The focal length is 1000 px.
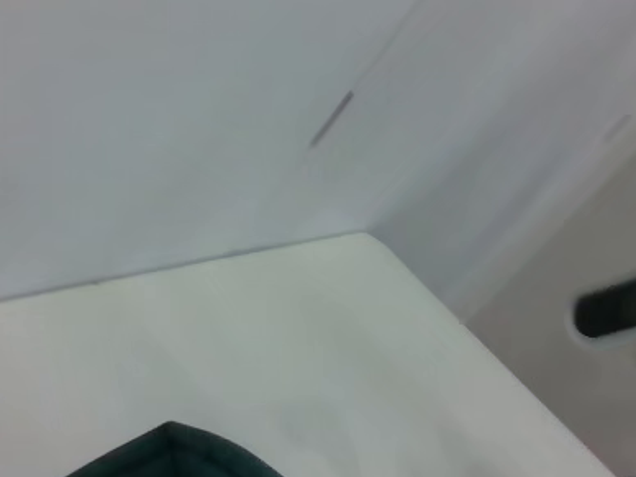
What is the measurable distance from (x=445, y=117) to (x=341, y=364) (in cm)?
21.6

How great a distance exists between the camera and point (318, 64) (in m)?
0.552

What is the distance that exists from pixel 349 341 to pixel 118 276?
196 mm

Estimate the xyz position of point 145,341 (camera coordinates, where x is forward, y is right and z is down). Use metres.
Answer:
(0.561, -0.098, 0.059)

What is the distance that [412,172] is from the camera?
2.728ft

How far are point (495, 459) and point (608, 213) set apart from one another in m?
0.950

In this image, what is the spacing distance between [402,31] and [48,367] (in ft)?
0.922

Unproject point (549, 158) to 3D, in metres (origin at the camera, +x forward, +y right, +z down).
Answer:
(1.151, 0.257, -0.088)

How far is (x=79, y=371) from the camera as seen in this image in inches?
19.94

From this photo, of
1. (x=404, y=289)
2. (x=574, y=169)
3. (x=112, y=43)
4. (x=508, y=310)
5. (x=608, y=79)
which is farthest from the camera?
(x=508, y=310)

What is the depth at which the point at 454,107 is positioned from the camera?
0.773m

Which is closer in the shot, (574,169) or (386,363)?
(386,363)

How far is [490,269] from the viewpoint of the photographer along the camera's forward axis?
1468mm

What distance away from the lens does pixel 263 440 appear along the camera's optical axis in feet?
1.849

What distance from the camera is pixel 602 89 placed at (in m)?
1.065

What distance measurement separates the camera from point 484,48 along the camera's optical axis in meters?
0.719

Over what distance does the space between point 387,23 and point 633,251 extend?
1107 mm

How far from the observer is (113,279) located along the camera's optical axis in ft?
1.909

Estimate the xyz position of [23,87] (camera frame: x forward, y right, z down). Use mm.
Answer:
(386, -114, -59)

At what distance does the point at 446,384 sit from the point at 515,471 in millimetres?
80

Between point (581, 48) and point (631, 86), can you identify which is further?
point (631, 86)

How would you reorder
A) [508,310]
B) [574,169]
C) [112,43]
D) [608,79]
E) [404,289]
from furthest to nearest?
[508,310] > [574,169] > [608,79] > [404,289] > [112,43]

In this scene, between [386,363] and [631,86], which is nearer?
[386,363]
